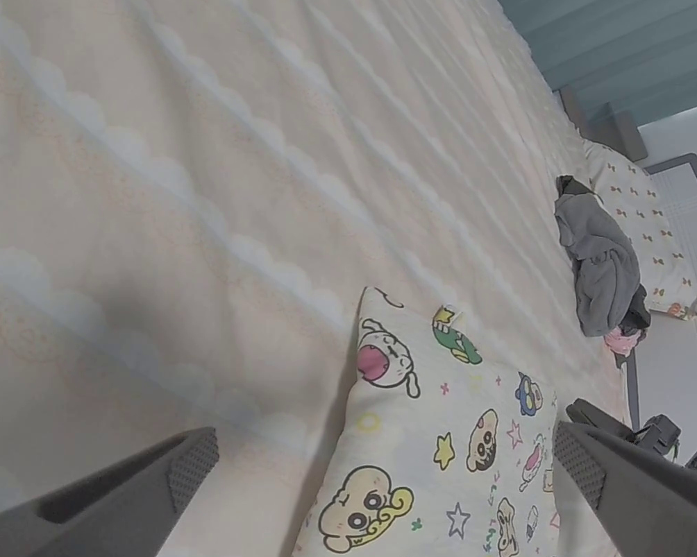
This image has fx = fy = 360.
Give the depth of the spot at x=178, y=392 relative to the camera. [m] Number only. 0.154
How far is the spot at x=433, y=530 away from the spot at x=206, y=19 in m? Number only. 0.346
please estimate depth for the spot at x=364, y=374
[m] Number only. 0.199
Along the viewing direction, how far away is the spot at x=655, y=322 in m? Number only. 0.949
